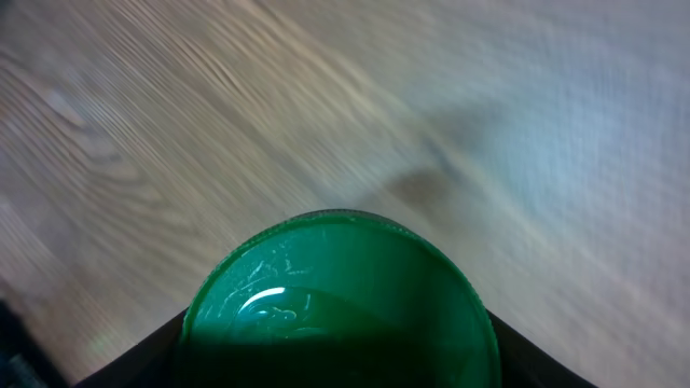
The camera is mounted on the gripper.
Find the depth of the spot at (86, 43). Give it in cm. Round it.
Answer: roughly 28 cm
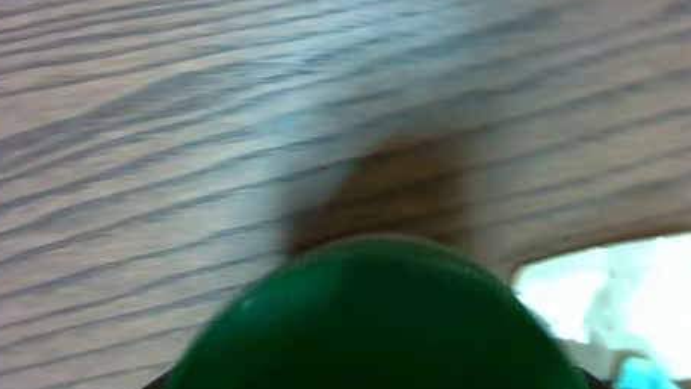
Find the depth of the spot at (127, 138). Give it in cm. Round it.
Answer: roughly 15 cm
